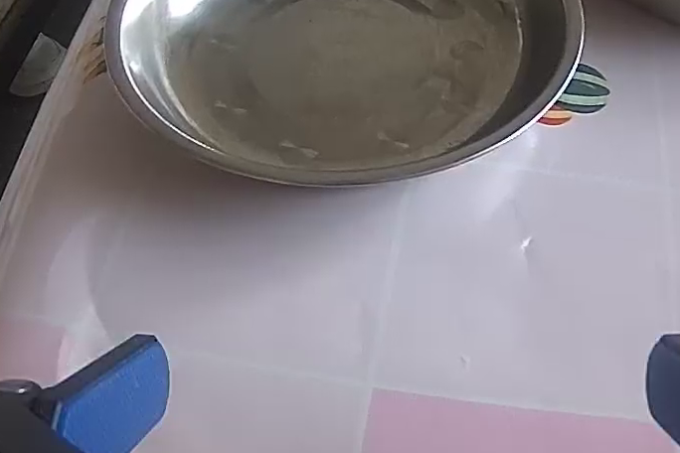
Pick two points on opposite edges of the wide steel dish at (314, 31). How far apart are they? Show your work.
Real span ~ 19.6 cm
Edge pixels: (106, 30), (582, 30)
Apparent span = 582 - 106 = 476 px
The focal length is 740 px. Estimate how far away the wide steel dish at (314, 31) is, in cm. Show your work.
Distance from the camera = focal length * real span / apparent span = 740 * 19.6 / 476 = 30.5 cm
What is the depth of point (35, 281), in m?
0.25
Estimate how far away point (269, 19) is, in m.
0.34
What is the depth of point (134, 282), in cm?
25.4
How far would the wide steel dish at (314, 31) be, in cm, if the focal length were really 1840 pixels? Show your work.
Distance from the camera = focal length * real span / apparent span = 1840 * 19.6 / 476 = 75.8 cm
